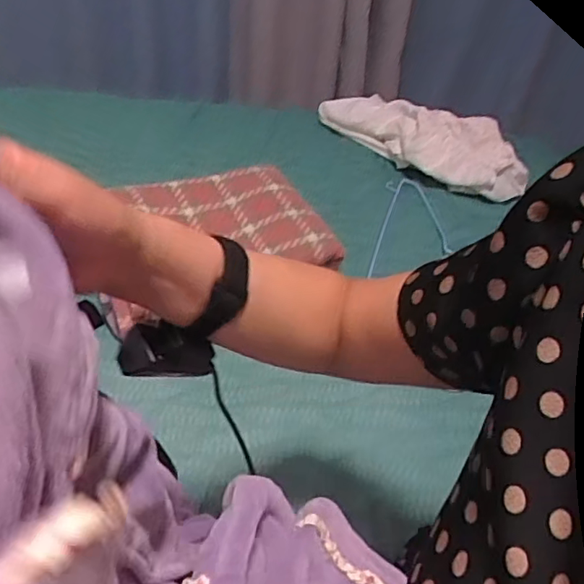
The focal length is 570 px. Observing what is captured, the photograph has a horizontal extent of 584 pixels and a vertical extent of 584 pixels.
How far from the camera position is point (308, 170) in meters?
1.182

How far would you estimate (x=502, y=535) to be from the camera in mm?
250

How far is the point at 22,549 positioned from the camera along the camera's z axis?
128 millimetres

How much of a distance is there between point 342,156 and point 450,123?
23.4cm

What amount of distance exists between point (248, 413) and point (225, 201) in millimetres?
337

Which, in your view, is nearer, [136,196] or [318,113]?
[136,196]

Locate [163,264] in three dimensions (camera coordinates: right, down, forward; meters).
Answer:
(-0.076, -0.017, 0.337)

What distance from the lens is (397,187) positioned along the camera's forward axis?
3.796ft

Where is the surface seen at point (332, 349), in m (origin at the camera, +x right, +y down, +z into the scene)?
(0.031, 0.044, 0.435)

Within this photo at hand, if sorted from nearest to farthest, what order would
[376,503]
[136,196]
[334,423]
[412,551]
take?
[412,551] → [376,503] → [334,423] → [136,196]

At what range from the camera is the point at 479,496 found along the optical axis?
0.276 m

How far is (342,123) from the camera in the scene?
1285mm

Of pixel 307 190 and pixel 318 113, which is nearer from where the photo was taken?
pixel 307 190

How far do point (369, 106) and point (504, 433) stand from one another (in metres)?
1.127

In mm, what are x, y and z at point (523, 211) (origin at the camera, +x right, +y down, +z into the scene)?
(115, -40, 281)

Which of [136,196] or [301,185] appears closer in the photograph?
[136,196]

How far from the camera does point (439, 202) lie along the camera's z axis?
1.136m

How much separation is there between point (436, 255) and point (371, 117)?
0.394m

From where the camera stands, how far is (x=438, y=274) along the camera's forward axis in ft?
1.172

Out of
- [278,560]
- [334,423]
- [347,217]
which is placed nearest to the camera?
[278,560]

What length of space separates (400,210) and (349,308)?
2.370 feet

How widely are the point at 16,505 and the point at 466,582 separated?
20.2 cm

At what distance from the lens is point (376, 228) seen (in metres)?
1.032
